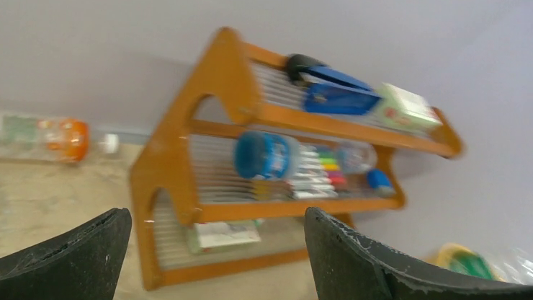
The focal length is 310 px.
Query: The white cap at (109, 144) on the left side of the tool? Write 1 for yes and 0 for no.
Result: 1
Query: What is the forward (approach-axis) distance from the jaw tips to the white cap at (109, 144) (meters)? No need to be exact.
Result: 0.25 m
